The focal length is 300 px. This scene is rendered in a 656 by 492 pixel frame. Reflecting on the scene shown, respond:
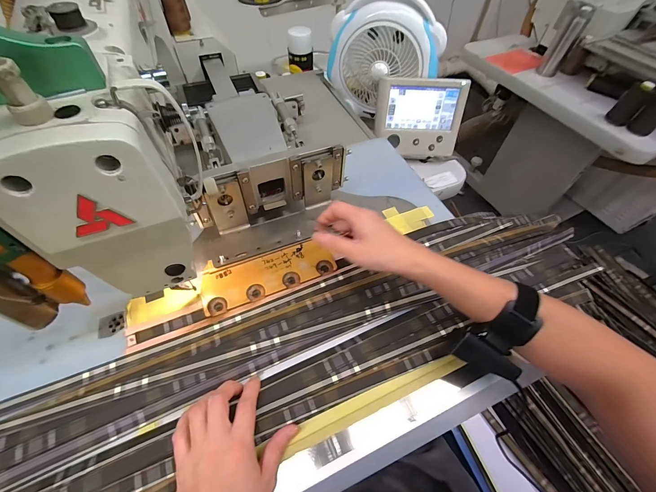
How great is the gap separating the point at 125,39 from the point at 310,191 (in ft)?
0.85

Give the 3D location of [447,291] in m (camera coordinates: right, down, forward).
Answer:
(0.126, 0.048, 0.314)

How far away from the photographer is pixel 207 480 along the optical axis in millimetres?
258

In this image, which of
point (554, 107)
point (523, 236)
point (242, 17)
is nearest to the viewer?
point (523, 236)

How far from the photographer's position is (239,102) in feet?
1.57

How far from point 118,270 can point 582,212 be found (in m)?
2.04

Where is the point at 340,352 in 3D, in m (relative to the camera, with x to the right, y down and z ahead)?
(0.015, 0.125, 0.350)

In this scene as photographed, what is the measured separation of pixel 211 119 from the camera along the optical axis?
1.494ft

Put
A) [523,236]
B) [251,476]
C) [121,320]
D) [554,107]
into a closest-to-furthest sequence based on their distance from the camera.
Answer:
[251,476]
[121,320]
[523,236]
[554,107]

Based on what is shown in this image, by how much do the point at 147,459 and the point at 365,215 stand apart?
0.33 meters

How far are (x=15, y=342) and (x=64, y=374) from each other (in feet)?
0.27

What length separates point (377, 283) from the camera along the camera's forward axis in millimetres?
404

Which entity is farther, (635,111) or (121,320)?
(635,111)

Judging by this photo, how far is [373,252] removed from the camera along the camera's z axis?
32.2 centimetres

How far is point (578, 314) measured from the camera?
29.0 cm

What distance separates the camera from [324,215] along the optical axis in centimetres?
36.6

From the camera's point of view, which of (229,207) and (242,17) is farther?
(242,17)

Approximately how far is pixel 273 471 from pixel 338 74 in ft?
2.52

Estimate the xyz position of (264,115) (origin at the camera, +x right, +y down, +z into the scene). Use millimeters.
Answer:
(-98, -204, 465)

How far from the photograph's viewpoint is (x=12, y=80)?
16.4 cm

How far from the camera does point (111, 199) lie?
0.682ft

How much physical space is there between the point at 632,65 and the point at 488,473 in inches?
50.14

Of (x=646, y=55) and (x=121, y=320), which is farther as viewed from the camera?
(x=646, y=55)
